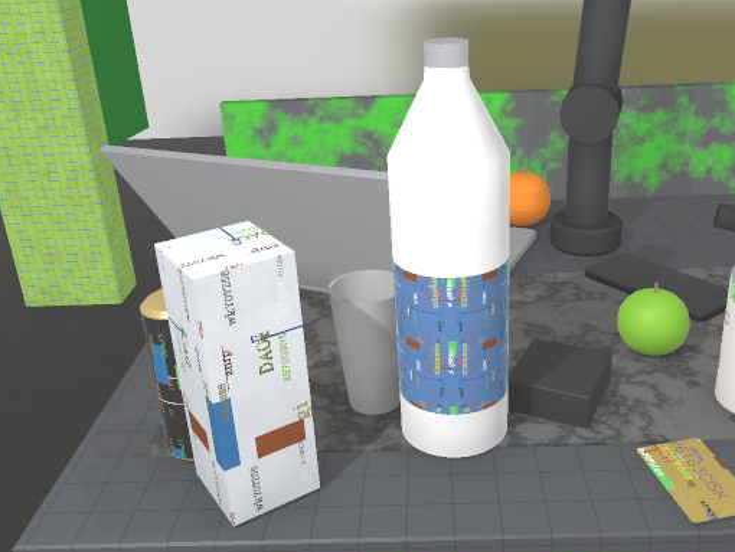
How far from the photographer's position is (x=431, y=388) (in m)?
0.60

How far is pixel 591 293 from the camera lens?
0.86 meters

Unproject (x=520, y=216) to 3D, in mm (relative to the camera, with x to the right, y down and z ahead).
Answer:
(203, -78, 1036)

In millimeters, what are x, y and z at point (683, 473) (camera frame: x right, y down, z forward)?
(236, 147, 581)

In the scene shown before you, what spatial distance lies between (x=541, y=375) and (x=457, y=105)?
0.837ft

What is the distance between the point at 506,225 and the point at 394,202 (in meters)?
0.08

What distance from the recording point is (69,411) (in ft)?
7.82

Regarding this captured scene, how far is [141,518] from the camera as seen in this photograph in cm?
58.9

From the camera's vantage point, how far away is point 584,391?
637 millimetres

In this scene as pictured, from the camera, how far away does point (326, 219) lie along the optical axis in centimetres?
76.7

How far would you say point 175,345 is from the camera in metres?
0.57

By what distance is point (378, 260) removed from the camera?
800mm

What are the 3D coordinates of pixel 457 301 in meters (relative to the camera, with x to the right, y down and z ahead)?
(0.064, 0.018, 0.564)

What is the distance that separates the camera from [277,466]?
1.871 ft
